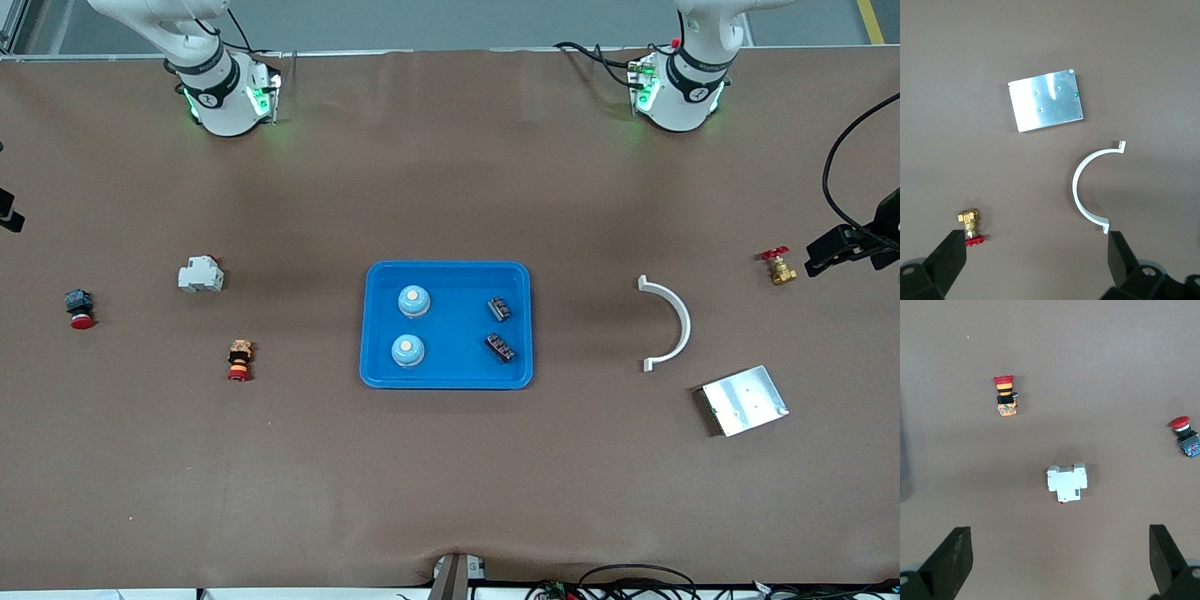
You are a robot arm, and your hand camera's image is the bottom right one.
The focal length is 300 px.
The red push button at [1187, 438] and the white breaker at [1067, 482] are 25.1 cm apart.
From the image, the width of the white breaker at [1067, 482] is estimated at 7.7 cm.
